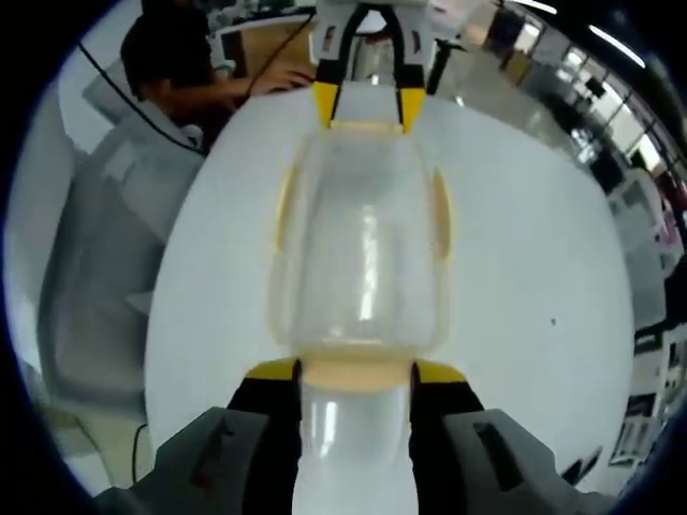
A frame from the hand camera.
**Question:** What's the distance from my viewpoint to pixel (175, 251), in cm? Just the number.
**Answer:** 24.0

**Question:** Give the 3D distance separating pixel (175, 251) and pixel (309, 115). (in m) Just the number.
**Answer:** 0.314

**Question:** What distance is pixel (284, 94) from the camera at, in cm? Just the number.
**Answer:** 37.2

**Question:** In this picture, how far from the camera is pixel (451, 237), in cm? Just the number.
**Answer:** 27.4

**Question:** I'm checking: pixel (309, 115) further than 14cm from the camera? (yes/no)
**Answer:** yes

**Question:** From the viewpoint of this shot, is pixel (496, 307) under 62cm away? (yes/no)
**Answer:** yes

